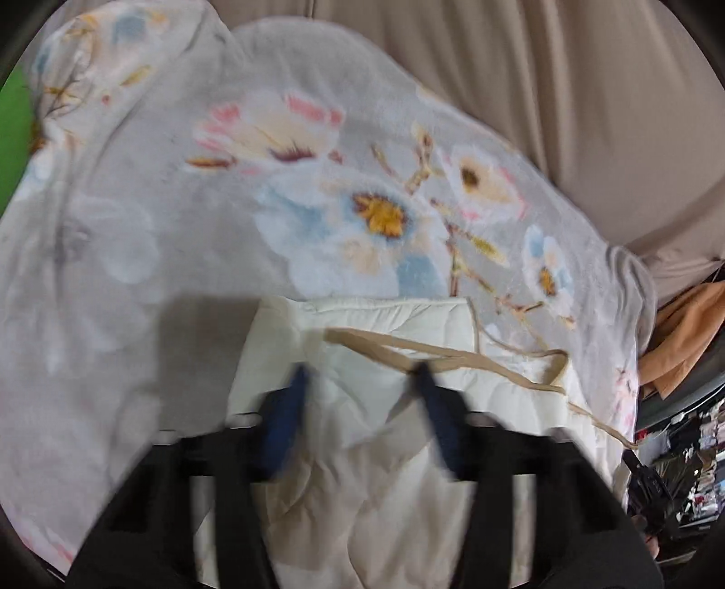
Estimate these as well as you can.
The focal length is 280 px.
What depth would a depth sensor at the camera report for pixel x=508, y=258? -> 38.0 centimetres.
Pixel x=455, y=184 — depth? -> 37.8 centimetres.
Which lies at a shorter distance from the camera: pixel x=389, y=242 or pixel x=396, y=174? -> Pixel x=389, y=242.
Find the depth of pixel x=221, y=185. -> 23.9 centimetres.
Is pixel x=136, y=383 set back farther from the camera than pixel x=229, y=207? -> No.
